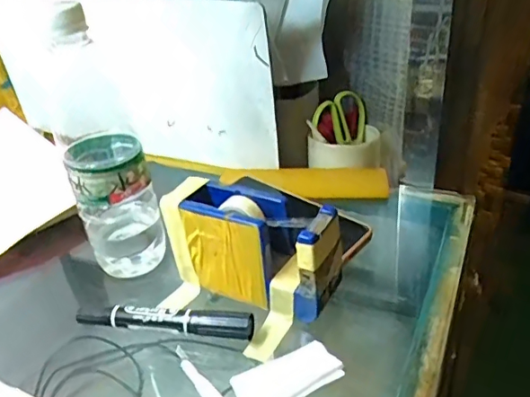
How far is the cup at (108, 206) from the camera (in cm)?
43.9
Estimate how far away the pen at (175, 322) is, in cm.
38.0
